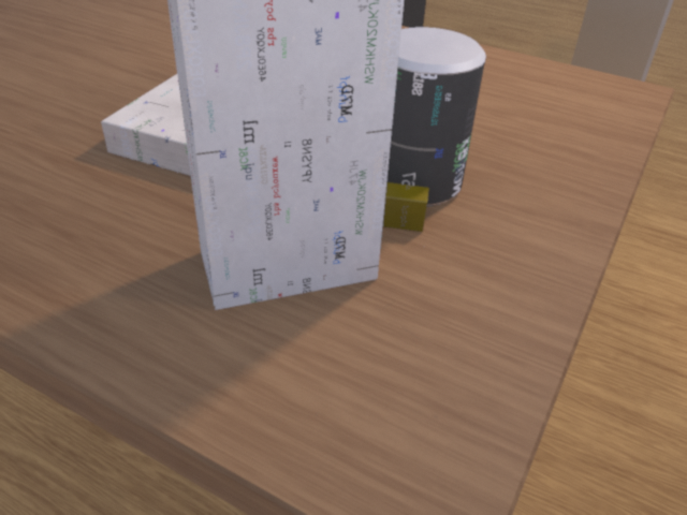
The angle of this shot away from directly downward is 51 degrees.
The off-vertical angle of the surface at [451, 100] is 0 degrees.
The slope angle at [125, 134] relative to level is 89 degrees.
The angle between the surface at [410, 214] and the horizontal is 90 degrees.
